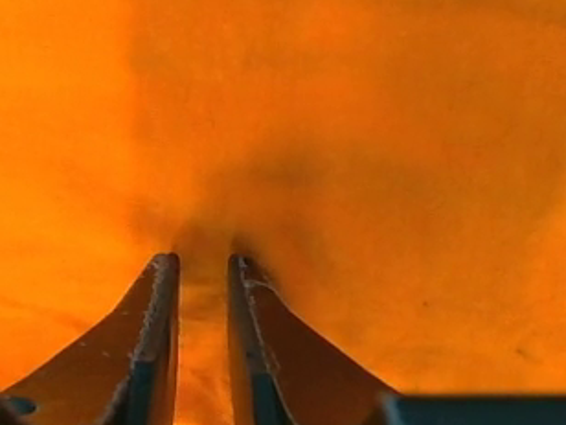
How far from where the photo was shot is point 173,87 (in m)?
0.15

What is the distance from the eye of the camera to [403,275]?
0.15 metres

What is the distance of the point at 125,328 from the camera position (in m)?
0.10

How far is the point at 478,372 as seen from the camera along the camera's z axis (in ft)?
0.52

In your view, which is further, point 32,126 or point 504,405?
point 32,126

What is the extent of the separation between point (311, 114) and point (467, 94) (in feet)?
0.10

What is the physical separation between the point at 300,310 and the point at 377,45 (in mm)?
59

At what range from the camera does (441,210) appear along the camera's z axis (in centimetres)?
14.8

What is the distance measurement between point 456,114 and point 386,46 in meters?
0.02

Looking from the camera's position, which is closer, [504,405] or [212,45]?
[504,405]

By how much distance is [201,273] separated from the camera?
16.0 cm

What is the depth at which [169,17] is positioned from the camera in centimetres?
14.2

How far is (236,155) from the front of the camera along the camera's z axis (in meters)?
0.15

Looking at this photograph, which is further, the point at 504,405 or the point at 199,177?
the point at 199,177

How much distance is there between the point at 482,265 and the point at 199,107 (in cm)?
6.6

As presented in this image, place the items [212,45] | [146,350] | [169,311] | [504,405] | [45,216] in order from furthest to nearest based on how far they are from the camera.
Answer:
1. [45,216]
2. [212,45]
3. [169,311]
4. [146,350]
5. [504,405]

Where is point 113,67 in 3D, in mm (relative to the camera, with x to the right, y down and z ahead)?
(-36, -31, 148)

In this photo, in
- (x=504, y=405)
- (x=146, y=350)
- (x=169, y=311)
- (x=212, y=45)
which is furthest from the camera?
(x=212, y=45)

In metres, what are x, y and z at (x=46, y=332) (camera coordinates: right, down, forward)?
(-0.059, 0.030, 0.176)

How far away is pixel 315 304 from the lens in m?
0.16

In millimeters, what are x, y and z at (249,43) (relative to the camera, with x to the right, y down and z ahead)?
(-7, -33, 141)

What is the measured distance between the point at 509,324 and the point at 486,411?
12.7 centimetres

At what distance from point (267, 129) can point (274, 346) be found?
6.0 centimetres
